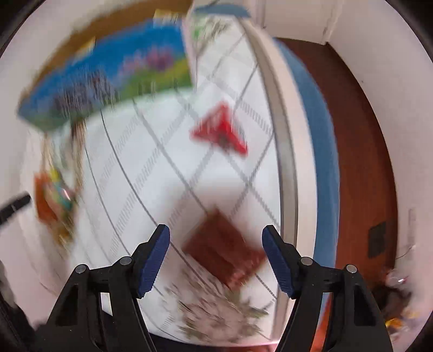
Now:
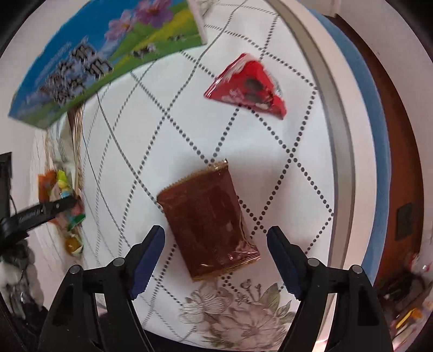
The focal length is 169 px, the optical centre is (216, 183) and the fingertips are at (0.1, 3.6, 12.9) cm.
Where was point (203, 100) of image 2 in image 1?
[188, 136]
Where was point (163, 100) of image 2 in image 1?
[157, 131]
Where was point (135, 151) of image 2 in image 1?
[133, 170]
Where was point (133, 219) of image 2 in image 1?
[129, 225]
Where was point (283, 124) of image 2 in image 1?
[244, 161]
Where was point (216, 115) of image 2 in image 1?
[196, 147]
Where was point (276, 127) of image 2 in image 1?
[239, 163]
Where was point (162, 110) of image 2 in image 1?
[157, 140]
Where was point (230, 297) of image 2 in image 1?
[199, 289]
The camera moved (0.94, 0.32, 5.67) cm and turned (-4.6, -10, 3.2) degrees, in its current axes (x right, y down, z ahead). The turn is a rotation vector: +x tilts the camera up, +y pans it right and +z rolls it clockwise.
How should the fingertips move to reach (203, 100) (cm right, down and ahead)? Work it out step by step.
Match in image 1: (188, 136)
Lens distortion: too large to triangulate
Estimated depth ≈ 13.0 cm
Right of the camera ≈ -1.1 cm
Down from the camera ≈ -6.9 cm
From the fingertips = (right, down, depth) - fingertips = (-1.1, -6.9, 13.0) - (0.1, 3.6, 12.9) = (-1.2, -10.5, 0.1) cm
Would closing now pinch that exact spot? no
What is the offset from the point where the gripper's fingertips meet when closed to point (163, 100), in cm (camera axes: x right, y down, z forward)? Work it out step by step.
Match in image 1: (157, 131)
Lens distortion: too large to triangulate
Estimated depth ≈ 14.0 cm
Right of the camera ≈ -5.0 cm
Down from the camera ≈ -7.8 cm
From the fingertips = (right, down, depth) - fingertips = (-5.0, -7.8, 14.0) - (0.1, 3.6, 12.9) = (-5.1, -11.4, 1.1) cm
Would closing now pinch that exact spot? no
